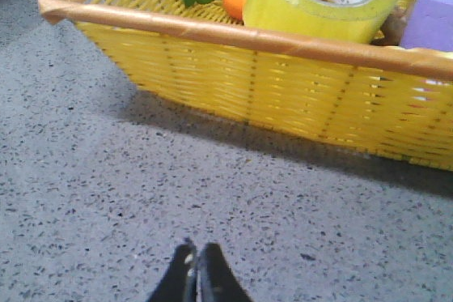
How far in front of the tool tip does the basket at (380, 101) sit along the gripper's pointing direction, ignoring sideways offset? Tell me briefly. Still 0.085 metres.
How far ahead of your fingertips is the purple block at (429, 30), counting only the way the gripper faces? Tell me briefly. Close to 0.203 metres.
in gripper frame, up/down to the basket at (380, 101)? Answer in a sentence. Moving 0.033 metres up aligns it.
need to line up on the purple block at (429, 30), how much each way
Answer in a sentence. Move 0.170 metres to the right and 0.060 metres up to align with the purple block at (429, 30).
